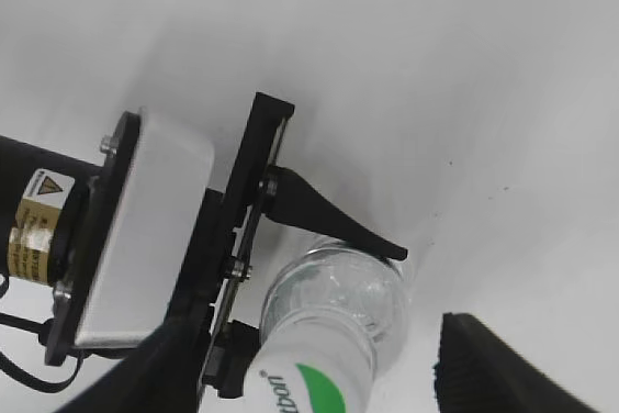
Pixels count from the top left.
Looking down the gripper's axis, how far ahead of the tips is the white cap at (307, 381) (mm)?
7 mm.
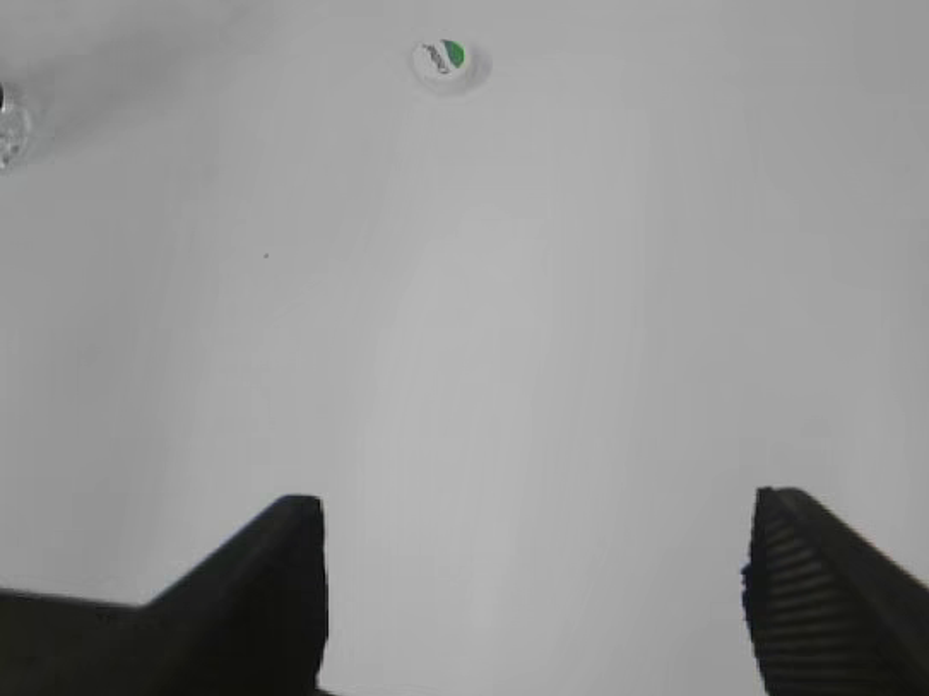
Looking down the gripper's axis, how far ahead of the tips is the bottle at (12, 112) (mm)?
331 mm.
